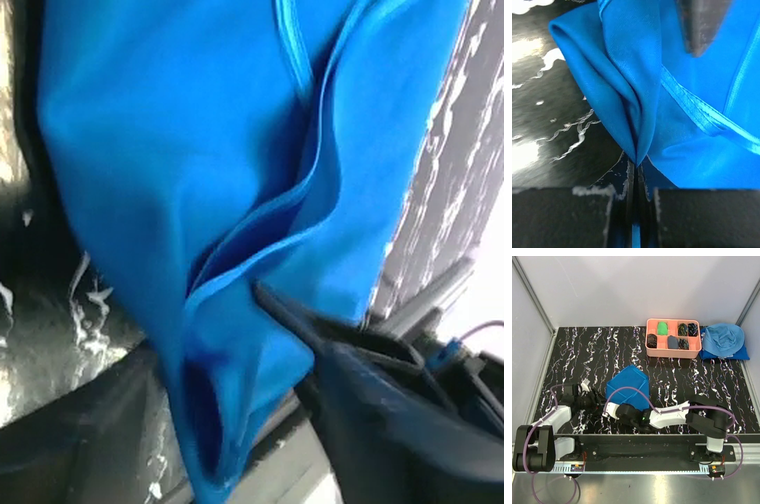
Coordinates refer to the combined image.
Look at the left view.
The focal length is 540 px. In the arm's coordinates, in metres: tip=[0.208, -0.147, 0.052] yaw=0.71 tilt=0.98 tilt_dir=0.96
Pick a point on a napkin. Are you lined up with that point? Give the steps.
Napkin: at (219, 220)
Going straight down, the gripper lands at: (187, 323)
Offset right in the image: about 0.038 m
Offset up in the image: about 0.010 m
Image right, in the arm's axes = (cos(yaw), sin(yaw)) = (cos(0.71), sin(0.71)) = (0.758, 0.652)
Image up, in the arm's axes = (-sin(yaw), cos(yaw)) = (-0.652, 0.758)
Move = offset right * image right + offset up * image up = 0.038 * (0.758, 0.652) + 0.010 * (-0.652, 0.758) = (0.022, 0.032) m
Goal = tip + move = (0.208, -0.147) + (0.022, 0.032) = (0.230, -0.115) m
Distance to move = sqrt(0.022^2 + 0.032^2) = 0.039 m
Lined up (within 0.02 m)? 0.039 >= 0.02, so no
